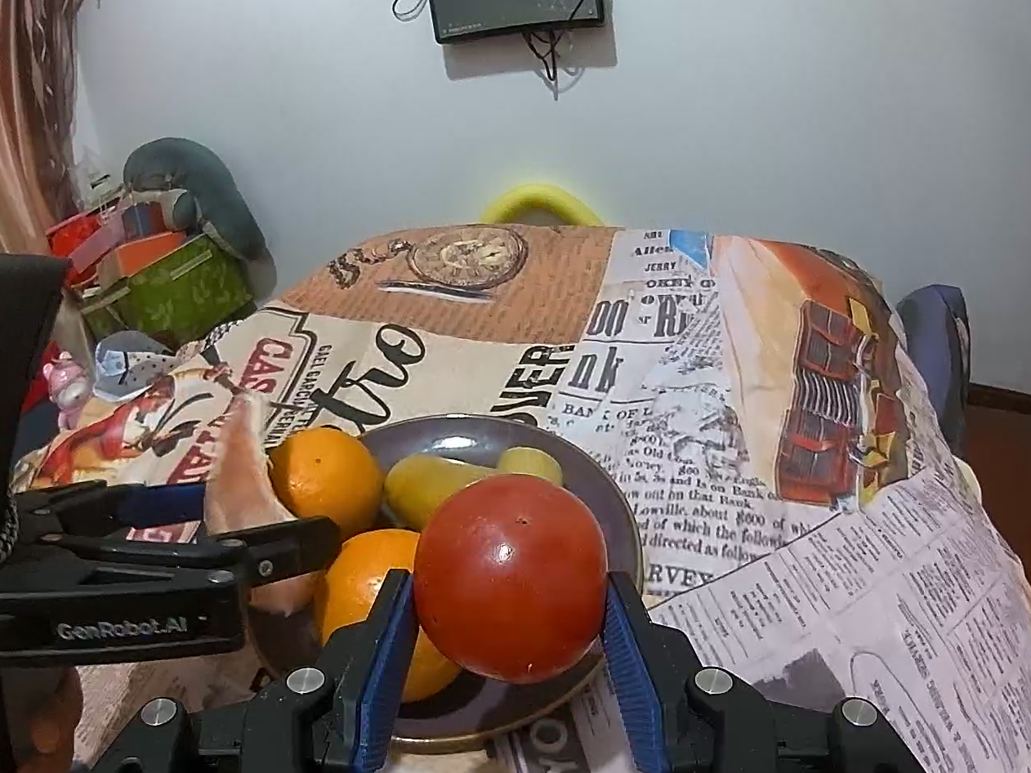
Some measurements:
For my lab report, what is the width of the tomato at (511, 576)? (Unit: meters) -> 0.043 meters
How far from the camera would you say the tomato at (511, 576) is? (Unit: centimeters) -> 9.9 centimeters
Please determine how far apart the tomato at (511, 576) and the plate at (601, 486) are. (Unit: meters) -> 0.168 meters
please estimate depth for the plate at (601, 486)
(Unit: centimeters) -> 26.0 centimeters
